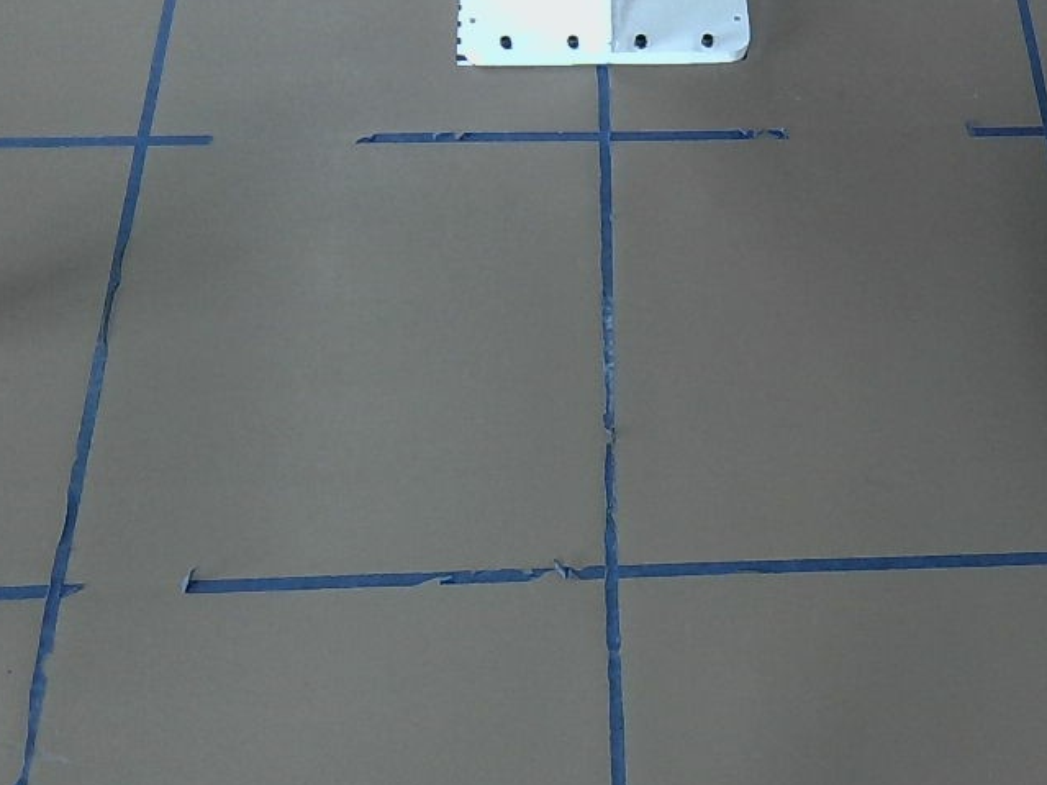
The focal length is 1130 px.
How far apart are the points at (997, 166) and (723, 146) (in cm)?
24.4
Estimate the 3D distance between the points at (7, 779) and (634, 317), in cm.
54.9
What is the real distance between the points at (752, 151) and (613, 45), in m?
0.16
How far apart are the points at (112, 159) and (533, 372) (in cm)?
41.8
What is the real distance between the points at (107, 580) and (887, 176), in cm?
70.4
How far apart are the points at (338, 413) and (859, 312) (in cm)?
42.5
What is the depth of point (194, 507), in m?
0.84
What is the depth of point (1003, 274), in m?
0.96
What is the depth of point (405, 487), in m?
0.85
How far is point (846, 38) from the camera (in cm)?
105.8
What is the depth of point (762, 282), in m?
0.94
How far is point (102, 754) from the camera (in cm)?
76.2
